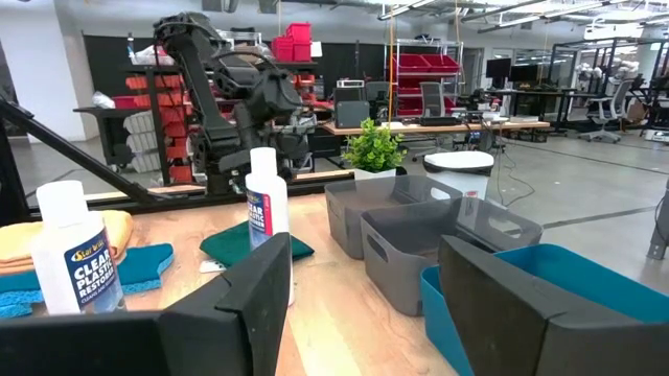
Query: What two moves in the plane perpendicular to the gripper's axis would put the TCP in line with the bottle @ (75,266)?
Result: 20.0 cm left, 8.3 cm down
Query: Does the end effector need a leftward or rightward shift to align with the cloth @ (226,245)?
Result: left
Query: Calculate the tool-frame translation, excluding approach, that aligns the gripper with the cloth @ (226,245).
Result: 17.8 cm left, 20.5 cm down
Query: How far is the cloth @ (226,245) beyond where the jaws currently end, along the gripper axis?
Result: ~35.5 cm
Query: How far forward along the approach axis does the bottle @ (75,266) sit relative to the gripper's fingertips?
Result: ~11.2 cm
